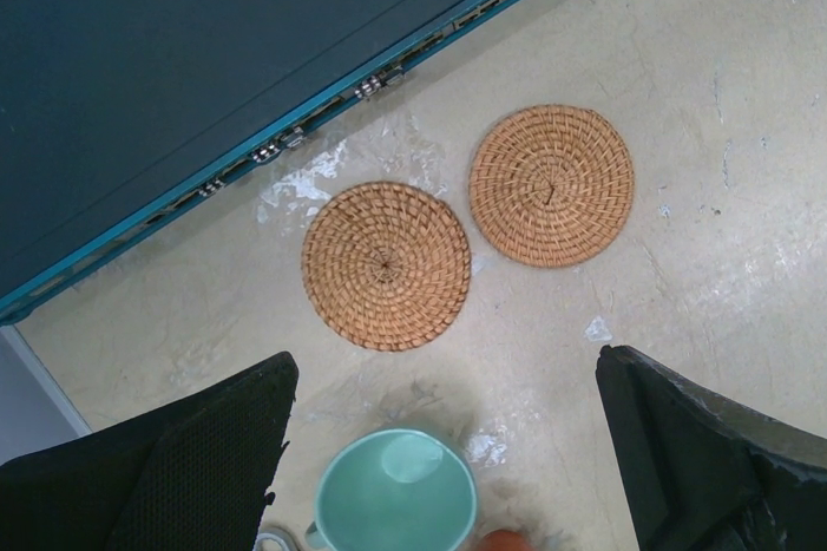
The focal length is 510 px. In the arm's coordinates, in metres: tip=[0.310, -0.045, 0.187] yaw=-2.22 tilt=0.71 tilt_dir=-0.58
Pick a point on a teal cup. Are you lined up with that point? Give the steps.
Teal cup: at (395, 500)
Spot straight below the gripper: (484, 280)
Offset right in the image: about -0.055 m
Offset up in the image: about -0.144 m
Image right, in the arm's axes = (cos(yaw), sin(yaw)) = (cos(-2.22), sin(-2.22)) = (-0.605, -0.797)
Image up, in the arm's axes = (-sin(yaw), cos(yaw)) = (0.797, -0.605)
Move = offset right * image right + offset up * image up = -0.055 * (-0.605, -0.797) + (-0.144) * (0.797, -0.605) = (-0.081, 0.131) m
Target = tip + move = (0.310, -0.045) + (-0.081, 0.131) = (0.229, 0.086) m
Distance to move = sqrt((-0.081)^2 + 0.131^2) = 0.154 m
Lined up (within 0.02 m)? 0.154 >= 0.02, so no
